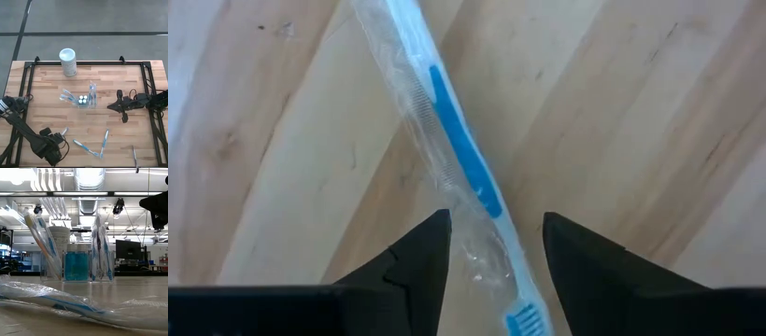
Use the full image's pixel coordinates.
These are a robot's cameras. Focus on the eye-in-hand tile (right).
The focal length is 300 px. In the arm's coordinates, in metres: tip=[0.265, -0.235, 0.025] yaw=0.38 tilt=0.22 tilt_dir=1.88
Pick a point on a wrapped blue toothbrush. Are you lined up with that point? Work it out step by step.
Wrapped blue toothbrush: at (449, 140)
Spot straight below the gripper: (494, 214)
Gap right in the image ≈ -0.018 m
Gap up in the image ≈ 0.030 m
Image right, in the arm's axes = (cos(yaw), sin(yaw)) = (cos(0.38), sin(0.38)) = (0.929, 0.371)
Image up, in the arm's axes = (-sin(yaw), cos(yaw)) = (-0.371, 0.929)
Move = gap right · image right + gap up · image up = -0.018 · (0.929, 0.371) + 0.030 · (-0.371, 0.929) = (-0.028, 0.021) m
New position = tip + move = (0.265, -0.235) + (-0.028, 0.021) = (0.237, -0.214) m
Distance to move = √((-0.028)² + 0.021²) = 0.035 m
Lined up (within 0.02 m)? 0.035 ≥ 0.02, so no
